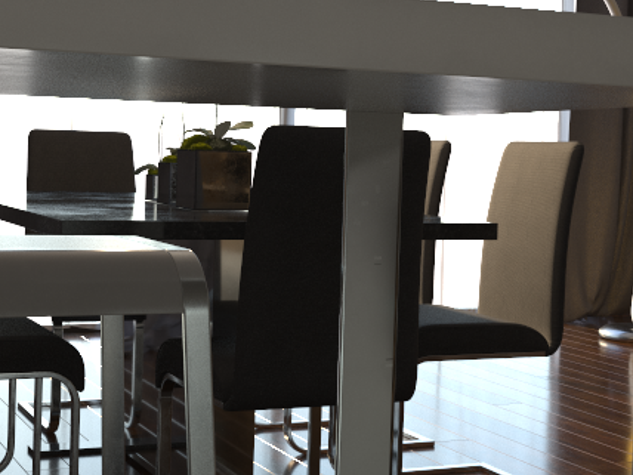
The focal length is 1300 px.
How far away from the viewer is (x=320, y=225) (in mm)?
2562

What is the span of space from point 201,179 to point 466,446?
1447 millimetres

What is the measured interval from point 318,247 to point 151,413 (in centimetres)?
124

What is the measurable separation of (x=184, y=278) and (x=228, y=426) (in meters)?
1.84

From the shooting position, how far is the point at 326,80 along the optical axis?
809 mm

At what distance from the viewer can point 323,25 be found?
27.0 inches

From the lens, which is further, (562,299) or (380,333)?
(562,299)

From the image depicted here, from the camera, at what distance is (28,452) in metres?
3.88

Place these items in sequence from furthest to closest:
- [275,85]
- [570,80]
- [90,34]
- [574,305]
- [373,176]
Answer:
1. [574,305]
2. [373,176]
3. [275,85]
4. [570,80]
5. [90,34]

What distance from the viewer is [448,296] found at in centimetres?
738

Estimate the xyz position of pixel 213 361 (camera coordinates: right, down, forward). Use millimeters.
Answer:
(-210, 253, 2669)

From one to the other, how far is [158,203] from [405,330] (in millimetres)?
1108

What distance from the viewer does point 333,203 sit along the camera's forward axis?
2.56m

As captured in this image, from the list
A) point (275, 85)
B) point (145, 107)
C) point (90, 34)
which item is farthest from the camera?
point (145, 107)

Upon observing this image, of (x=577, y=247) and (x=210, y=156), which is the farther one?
(x=577, y=247)

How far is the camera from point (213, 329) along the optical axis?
10.4 ft

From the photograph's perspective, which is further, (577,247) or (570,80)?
(577,247)

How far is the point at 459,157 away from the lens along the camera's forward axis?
7.36 meters

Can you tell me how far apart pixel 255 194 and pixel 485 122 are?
5.04 meters

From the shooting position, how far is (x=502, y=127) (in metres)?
7.45

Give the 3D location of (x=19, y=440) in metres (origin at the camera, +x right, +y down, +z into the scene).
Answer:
(-0.91, 0.62, 4.03)

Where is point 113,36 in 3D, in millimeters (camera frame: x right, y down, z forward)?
(-100, -99, 639)

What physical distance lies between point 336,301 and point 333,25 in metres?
1.93
